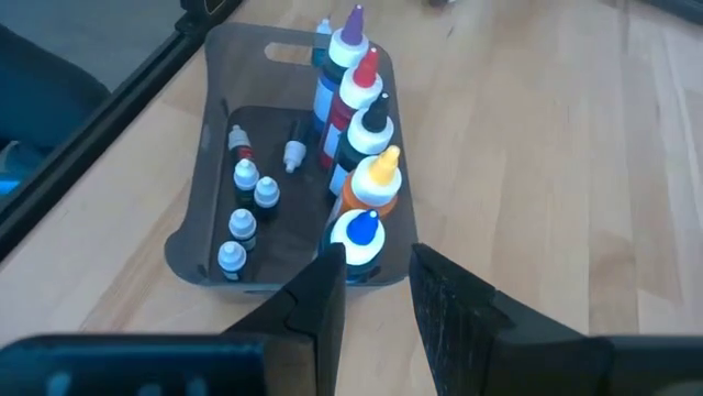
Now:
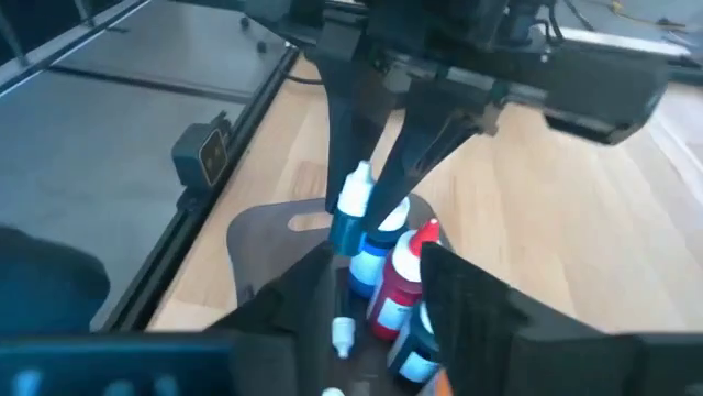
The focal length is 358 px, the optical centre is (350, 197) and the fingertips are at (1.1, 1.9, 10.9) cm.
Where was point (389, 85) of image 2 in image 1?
out of view
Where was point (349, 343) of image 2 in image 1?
[297, 163]
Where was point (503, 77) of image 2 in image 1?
out of view
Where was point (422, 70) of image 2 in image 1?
out of view
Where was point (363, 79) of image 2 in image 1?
out of view
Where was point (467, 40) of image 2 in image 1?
out of view
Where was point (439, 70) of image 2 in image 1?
out of view
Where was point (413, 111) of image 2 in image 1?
out of view
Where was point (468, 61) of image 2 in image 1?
out of view
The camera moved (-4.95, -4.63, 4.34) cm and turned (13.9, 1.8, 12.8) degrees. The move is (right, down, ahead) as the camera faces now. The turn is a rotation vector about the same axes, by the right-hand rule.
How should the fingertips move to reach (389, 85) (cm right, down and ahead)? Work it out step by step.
Match in image 1: out of view, so can't triangulate
Estimated depth: about 16.9 cm
Right of the camera = (x - centre x) * depth / focal length = (389 - 350) * 16.9 / 358 = 1.8 cm
Down from the camera = (y - centre y) * depth / focal length = (85 - 197) * 16.9 / 358 = -5.3 cm
From the fingertips = (right, down, depth) - fingertips = (1.8, -5.3, 16.9) - (1.1, 1.9, 10.9) = (0.7, -7.2, 6.0) cm
Would the fingertips close on that exact spot? no
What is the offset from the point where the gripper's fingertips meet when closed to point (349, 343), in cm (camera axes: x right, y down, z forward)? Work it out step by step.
Match in image 1: (297, 163)
Lens distortion: small
Without the rotation = (297, 163) rotated by (-13.9, -1.8, -12.8) degrees = (288, 264)
Disparity in y = 264 - 343 = -79 px
Pixels from centre = 264 - 197 = 67 px
Depth = (focal length * move down - pixels from centre * move ahead) / disparity = (358 * (-4.63) - 67 * 4.34) / (-79) = (-1657.54 - 290.78) / (-79) = -1948.32 / (-79) = 24.7 cm
Right of the camera = (x - centre x) * depth / focal length = (349 - 350) * 24.7 / 358 = -0.1 cm
Down from the camera = (y - centre y) * depth / focal length = (343 - 197) * 24.7 / 358 = 10.1 cm
From the fingertips = (right, down, depth) - fingertips = (-0.1, 10.1, 24.7) - (1.1, 1.9, 10.9) = (-1.2, 8.2, 13.8) cm
Would the fingertips close on that exact spot? no
